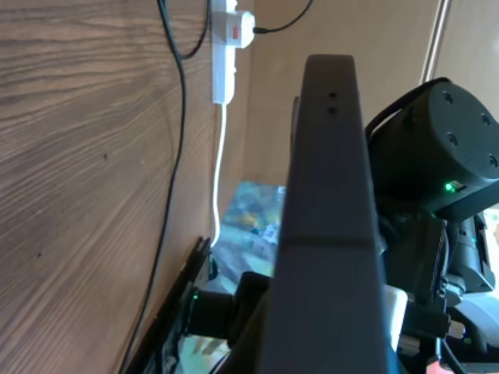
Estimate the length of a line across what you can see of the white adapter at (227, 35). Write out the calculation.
Real size ≈ 6.1 cm
Edge pixels: (212, 36), (253, 35)
Size in the image = √((253 − 212)² + (36 − 35)²) = 41 px
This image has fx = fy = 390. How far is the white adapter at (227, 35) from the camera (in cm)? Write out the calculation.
Depth = focal length × real size ÷ size in the image = 390 × 6.1 ÷ 41 = 58.0 cm
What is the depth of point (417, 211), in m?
0.206
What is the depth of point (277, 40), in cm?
92.9
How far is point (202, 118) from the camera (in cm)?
60.0
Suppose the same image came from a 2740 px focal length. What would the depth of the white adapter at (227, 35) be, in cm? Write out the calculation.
Depth = focal length × real size ÷ size in the image = 2740 × 6.1 ÷ 41 = 407.7 cm
